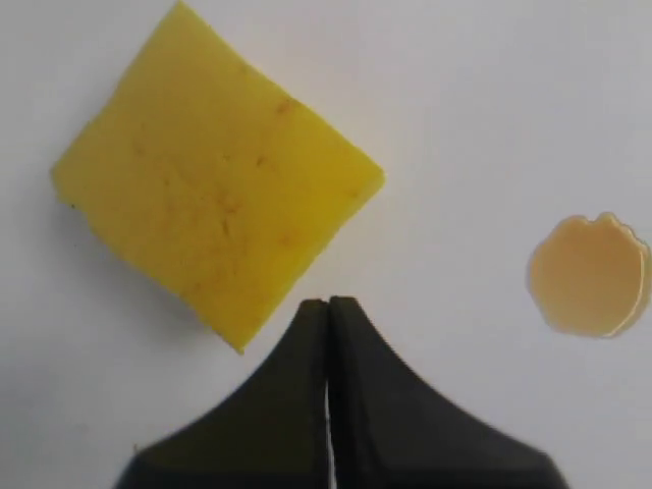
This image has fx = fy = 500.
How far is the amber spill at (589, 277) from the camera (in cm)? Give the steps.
Actual size ~ 5.5 cm
Edge pixels: (589, 219), (589, 336)
Size in pixels = 336 - 219 = 117 px
Distance = focal length * actual size / size in pixels = 500 * 5.5 / 117 = 23.5 cm
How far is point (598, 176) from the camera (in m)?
0.236
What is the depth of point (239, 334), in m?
0.209
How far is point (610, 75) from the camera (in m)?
0.234
